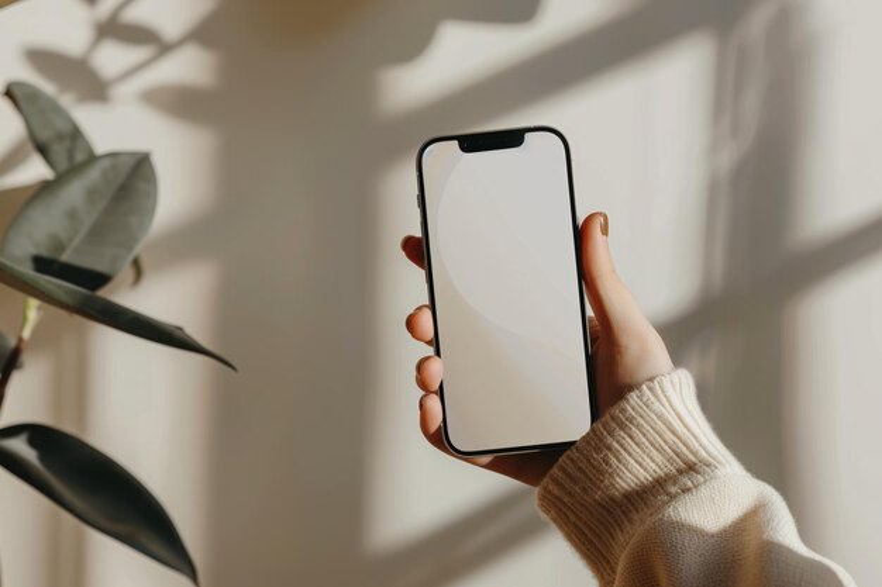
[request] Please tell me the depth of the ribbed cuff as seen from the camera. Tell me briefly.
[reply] 633mm, roughly.
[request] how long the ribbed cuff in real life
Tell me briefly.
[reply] close to 85mm
